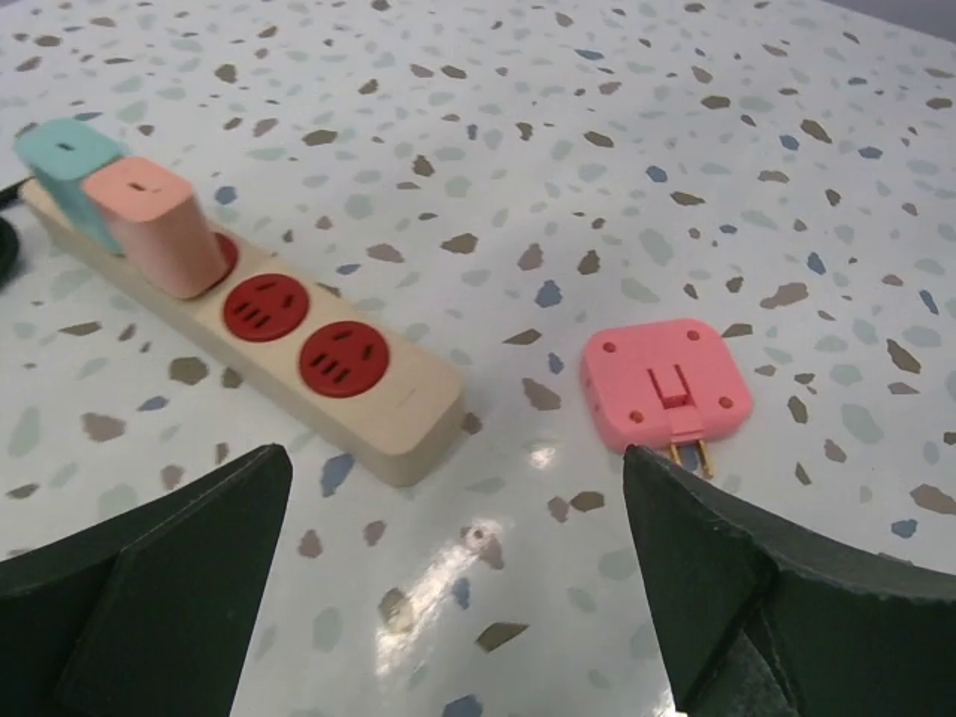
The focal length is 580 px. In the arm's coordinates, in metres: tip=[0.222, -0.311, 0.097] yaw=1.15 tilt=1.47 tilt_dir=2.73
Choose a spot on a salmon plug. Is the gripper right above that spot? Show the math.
Salmon plug: at (150, 217)
Going straight down, the gripper lands at: (463, 564)
Error right in the picture ≈ -0.115 m
Error up in the picture ≈ 0.101 m
Picture right, in the arm's axes = (cos(yaw), sin(yaw)) = (cos(1.15), sin(1.15)) = (0.408, 0.913)
Picture up, in the arm's axes = (-sin(yaw), cos(yaw)) = (-0.913, 0.408)
Move = error right × picture right + error up × picture up = -0.115 × (0.408, 0.913) + 0.101 × (-0.913, 0.408) = (-0.139, -0.064) m
New position = tip + move = (0.222, -0.311) + (-0.139, -0.064) = (0.083, -0.375) m
Distance to move = √((-0.139)² + (-0.064)²) = 0.153 m
Lined up (within 0.02 m)? 0.153 ≥ 0.02, so no
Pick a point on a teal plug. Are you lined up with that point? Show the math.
Teal plug: at (67, 165)
Going straight down, the gripper lands at: (463, 564)
Error right in the picture ≈ -0.158 m
Error up in the picture ≈ 0.131 m
Picture right, in the arm's axes = (cos(yaw), sin(yaw)) = (cos(1.15), sin(1.15)) = (0.408, 0.913)
Picture up, in the arm's axes = (-sin(yaw), cos(yaw)) = (-0.913, 0.408)
Move = error right × picture right + error up × picture up = -0.158 × (0.408, 0.913) + 0.131 × (-0.913, 0.408) = (-0.184, -0.091) m
New position = tip + move = (0.222, -0.311) + (-0.184, -0.091) = (0.038, -0.402) m
Distance to move = √((-0.184)² + (-0.091)²) = 0.205 m
Lined up (within 0.02 m)? 0.205 ≥ 0.02, so no
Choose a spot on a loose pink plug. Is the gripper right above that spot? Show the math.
Loose pink plug: at (657, 383)
Going straight down, the gripper lands at: (463, 564)
Error right in the picture ≈ 0.082 m
Error up in the picture ≈ 0.072 m
Picture right, in the arm's axes = (cos(yaw), sin(yaw)) = (cos(1.15), sin(1.15)) = (0.408, 0.913)
Picture up, in the arm's axes = (-sin(yaw), cos(yaw)) = (-0.913, 0.408)
Move = error right × picture right + error up × picture up = 0.082 × (0.408, 0.913) + 0.072 × (-0.913, 0.408) = (-0.032, 0.104) m
New position = tip + move = (0.222, -0.311) + (-0.032, 0.104) = (0.190, -0.207) m
Distance to move = √((-0.032)² + 0.104²) = 0.109 m
Lined up (within 0.02 m)? 0.109 ≥ 0.02, so no
